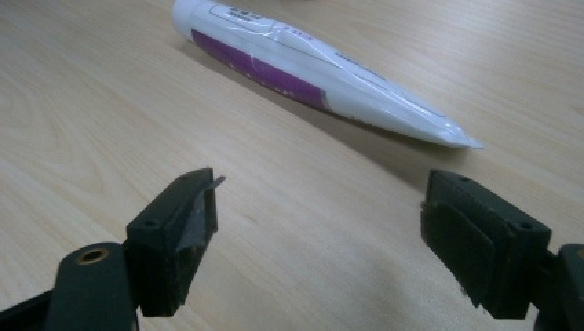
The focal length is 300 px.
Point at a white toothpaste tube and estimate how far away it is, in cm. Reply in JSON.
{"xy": [269, 50], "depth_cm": 17.1}
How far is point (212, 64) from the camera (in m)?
0.202
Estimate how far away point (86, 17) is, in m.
0.238
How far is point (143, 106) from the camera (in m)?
0.184
